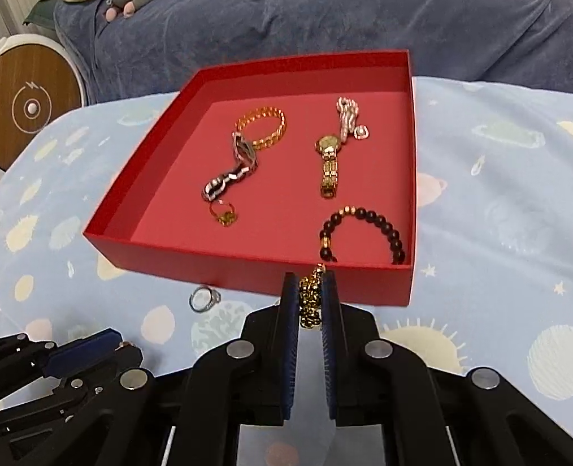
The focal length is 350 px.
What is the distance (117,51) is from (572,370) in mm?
1278

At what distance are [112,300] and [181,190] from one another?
0.395 ft

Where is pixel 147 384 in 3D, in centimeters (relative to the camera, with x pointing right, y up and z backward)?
(-3.2, -3.5, -7.0)

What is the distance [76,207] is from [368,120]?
334mm

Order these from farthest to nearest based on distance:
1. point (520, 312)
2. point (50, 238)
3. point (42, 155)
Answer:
point (42, 155) > point (50, 238) > point (520, 312)

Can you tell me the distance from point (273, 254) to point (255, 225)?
3.4cm

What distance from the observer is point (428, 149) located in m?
0.271

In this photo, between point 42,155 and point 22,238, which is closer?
point 22,238

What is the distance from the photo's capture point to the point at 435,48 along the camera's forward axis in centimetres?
63.9

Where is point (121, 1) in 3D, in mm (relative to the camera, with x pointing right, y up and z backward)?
(-594, 773, -908)

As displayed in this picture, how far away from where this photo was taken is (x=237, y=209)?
0.287 m

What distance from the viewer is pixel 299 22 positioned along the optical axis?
0.721m

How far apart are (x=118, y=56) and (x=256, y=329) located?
1.182 metres

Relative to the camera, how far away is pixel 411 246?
0.564 ft

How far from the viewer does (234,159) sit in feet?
1.066

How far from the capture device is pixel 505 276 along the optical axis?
19.3cm

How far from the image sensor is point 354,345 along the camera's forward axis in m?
0.086

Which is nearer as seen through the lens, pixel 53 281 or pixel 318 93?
pixel 53 281

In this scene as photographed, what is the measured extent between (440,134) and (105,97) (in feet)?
3.992

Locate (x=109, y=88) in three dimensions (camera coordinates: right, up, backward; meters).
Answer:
(-0.642, 0.493, -1.052)

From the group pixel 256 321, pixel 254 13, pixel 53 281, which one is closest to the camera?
pixel 256 321

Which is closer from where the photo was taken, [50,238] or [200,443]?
[200,443]

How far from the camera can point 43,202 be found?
0.380 meters
